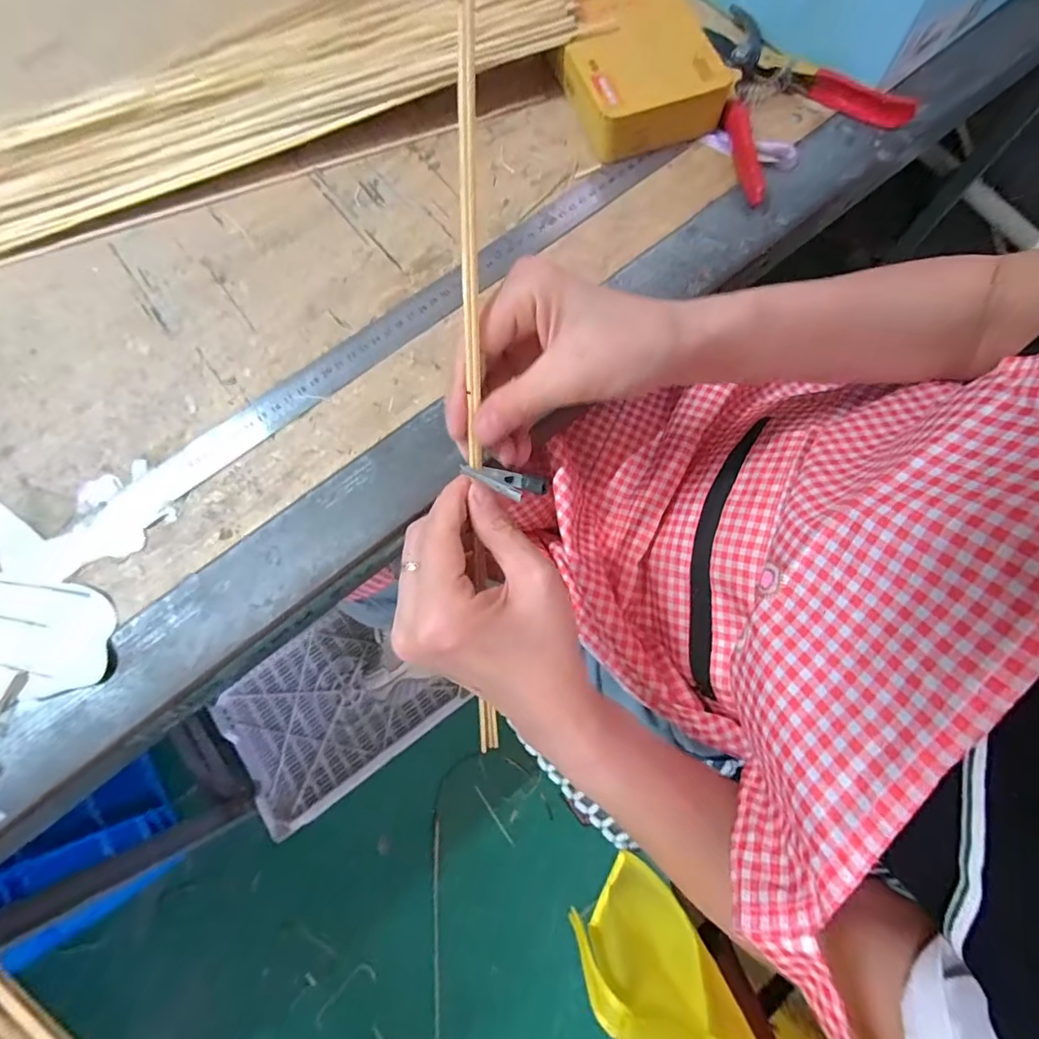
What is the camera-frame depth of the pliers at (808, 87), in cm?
41.0
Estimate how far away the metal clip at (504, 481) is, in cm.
23.5
